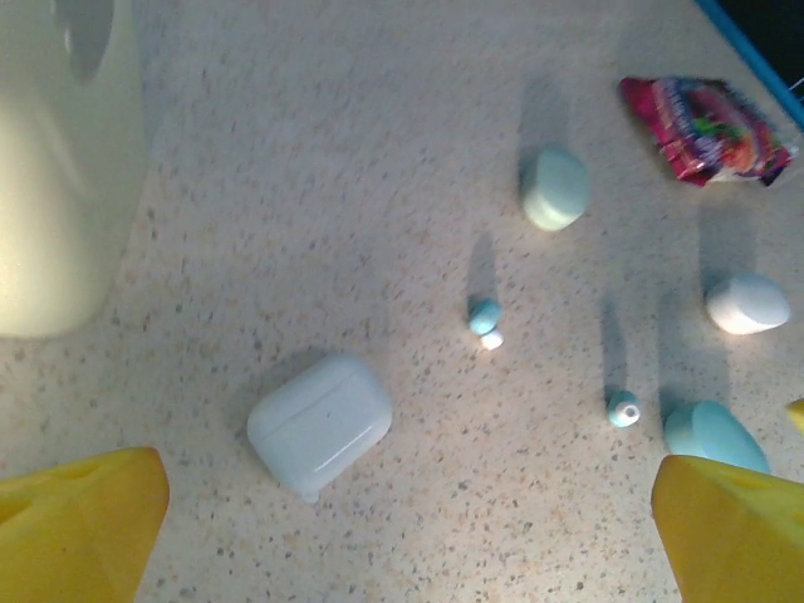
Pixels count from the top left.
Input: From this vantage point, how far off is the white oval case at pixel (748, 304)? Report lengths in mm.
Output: It's roughly 334 mm from the lens.
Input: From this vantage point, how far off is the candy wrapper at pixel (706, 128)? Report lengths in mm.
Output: It's roughly 391 mm from the lens.
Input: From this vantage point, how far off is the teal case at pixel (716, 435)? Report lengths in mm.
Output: It's roughly 270 mm from the lens.
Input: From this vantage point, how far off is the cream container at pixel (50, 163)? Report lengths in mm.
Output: It's roughly 133 mm from the lens.
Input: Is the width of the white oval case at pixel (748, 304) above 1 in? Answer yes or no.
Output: Yes.
